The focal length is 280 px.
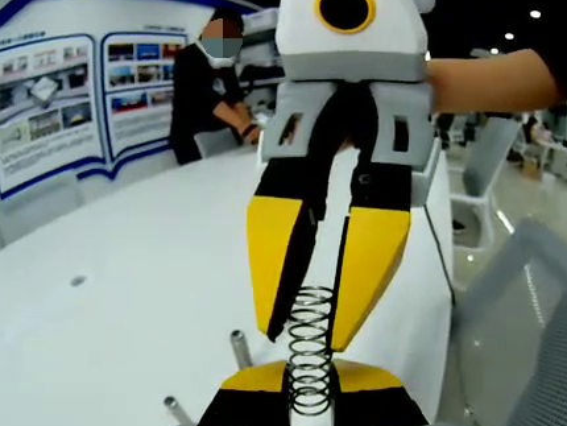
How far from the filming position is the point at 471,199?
0.861m

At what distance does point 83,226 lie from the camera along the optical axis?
693 mm

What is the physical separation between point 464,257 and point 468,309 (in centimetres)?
79.8

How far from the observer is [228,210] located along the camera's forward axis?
0.697 meters

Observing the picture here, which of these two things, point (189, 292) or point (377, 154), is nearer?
point (377, 154)

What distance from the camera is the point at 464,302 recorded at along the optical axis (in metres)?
0.295

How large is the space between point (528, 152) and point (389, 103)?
526.9 cm

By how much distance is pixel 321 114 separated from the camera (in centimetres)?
12.7

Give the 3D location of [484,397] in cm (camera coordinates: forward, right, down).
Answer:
(18.5, 20.6, 18.9)

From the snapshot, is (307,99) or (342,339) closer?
(342,339)

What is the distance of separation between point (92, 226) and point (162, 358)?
0.593m

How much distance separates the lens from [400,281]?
38.0 centimetres

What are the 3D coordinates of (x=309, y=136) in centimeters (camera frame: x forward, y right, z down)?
(11.9, 1.1, -3.4)

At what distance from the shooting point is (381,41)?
108 mm

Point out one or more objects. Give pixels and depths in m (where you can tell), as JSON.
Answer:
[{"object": "pin", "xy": [241, 351], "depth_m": 0.245}, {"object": "spring", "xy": [311, 351]}]

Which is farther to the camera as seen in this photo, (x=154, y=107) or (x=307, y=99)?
(x=154, y=107)

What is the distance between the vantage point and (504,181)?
3.066 meters
